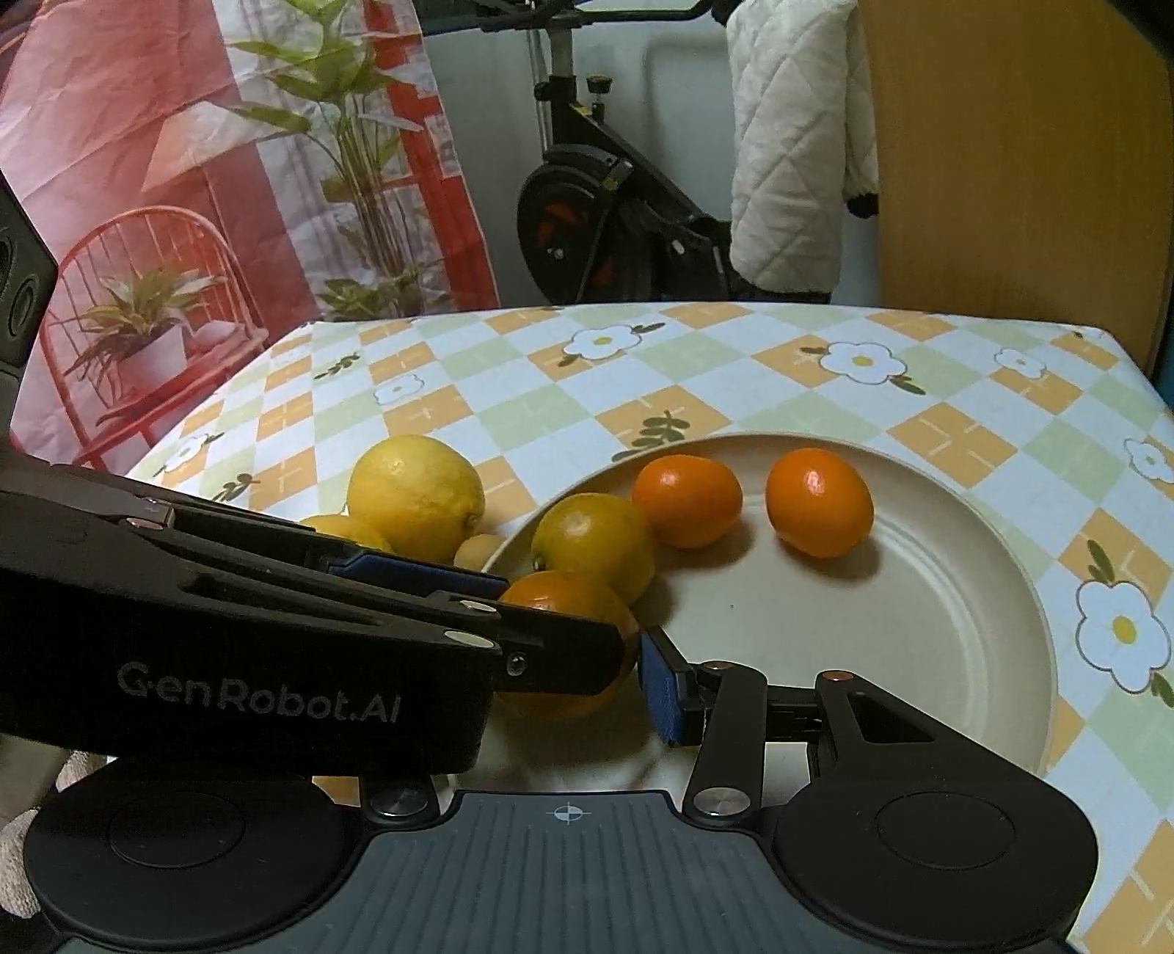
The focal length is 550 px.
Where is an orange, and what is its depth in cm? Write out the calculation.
Pixel: (690, 498)
Endpoints: (662, 456), (717, 539)
Apparent size = sqrt((717 - 662)**2 + (539 - 456)**2) = 100 px
Real size ~ 3.7 cm
Depth = focal length * real size / apparent size = 550 * 3.7 / 100 = 20.4 cm
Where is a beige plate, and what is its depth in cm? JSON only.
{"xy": [931, 607], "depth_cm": 15.8}
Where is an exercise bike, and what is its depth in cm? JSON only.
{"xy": [605, 227], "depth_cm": 109.3}
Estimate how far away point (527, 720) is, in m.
0.166
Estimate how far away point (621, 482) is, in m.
0.222
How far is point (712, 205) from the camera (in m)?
1.169
